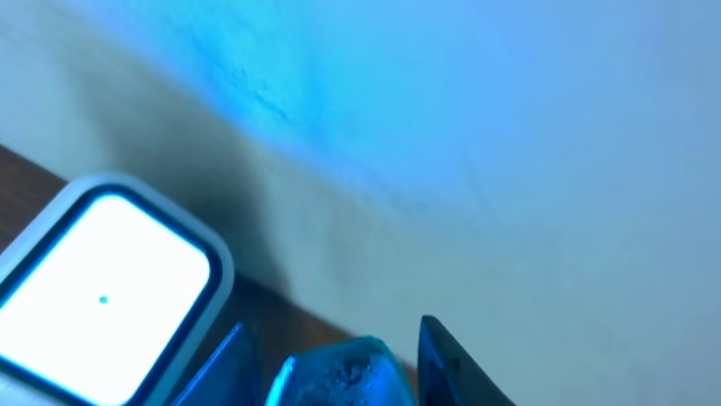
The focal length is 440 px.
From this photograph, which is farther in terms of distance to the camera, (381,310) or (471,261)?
(381,310)

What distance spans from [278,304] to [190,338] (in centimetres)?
14.0

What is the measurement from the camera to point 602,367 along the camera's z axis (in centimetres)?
35.4

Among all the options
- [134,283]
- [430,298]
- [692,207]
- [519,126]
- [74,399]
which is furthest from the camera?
[430,298]

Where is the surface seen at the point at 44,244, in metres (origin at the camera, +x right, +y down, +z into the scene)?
(-0.128, 0.017, 0.166)

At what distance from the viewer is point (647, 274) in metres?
0.266

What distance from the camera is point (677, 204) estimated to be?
8.91 inches

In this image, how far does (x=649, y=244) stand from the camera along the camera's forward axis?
0.814ft

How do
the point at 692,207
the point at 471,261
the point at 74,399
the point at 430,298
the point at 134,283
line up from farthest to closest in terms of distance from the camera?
the point at 430,298 > the point at 471,261 > the point at 692,207 > the point at 134,283 > the point at 74,399

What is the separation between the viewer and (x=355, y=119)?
20.9cm

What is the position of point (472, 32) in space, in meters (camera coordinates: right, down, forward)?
(0.044, -0.067, 0.173)

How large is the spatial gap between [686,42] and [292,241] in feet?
0.708

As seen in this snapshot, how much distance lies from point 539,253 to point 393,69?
145 millimetres

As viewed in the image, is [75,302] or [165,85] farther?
[165,85]

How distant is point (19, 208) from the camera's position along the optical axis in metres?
0.233

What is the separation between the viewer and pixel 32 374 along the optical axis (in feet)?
0.497

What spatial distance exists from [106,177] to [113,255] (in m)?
0.036

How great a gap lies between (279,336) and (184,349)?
13.6 centimetres

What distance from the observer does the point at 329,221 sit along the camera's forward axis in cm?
26.2

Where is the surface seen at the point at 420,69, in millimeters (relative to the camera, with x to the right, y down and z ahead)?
(25, -57, 187)

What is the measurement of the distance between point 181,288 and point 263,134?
85 mm

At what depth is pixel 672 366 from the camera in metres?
0.344

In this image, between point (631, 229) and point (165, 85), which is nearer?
point (165, 85)
